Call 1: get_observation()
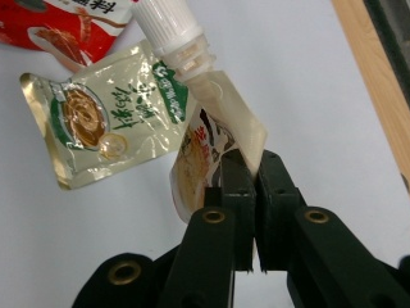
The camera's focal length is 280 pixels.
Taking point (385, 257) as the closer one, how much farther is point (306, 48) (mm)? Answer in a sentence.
My estimate is 53 millimeters.
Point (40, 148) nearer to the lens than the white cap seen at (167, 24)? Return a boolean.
False
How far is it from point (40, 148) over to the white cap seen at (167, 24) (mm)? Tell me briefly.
267 millimeters
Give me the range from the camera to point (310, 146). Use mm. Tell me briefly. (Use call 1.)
355 millimeters or so.
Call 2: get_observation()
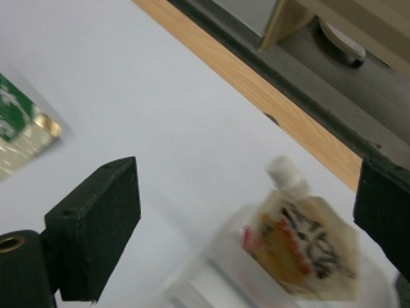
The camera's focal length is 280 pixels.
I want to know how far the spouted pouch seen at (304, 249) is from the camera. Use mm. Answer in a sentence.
The depth is 206 millimeters.
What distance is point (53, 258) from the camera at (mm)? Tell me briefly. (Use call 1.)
277 millimeters from the camera.
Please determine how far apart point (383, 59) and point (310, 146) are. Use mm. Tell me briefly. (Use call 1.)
Close to 232 millimeters.
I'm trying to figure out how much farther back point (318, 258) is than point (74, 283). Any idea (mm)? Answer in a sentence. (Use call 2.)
Depth difference is 126 millimeters.
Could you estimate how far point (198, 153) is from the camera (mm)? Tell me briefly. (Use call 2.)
Around 358 millimeters.
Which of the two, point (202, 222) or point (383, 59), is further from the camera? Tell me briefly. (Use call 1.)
Farther: point (383, 59)
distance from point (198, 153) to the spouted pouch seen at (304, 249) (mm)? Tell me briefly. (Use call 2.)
About 188 millimeters apart.
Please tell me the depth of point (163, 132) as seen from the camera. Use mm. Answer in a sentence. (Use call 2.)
Its depth is about 364 millimeters.
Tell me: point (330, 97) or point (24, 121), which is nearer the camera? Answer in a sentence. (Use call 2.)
Point (24, 121) is the nearer one.
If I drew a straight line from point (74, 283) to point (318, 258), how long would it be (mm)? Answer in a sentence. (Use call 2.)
They're about 175 millimeters apart.
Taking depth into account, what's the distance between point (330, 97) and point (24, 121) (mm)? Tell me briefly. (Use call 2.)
~1470 millimeters
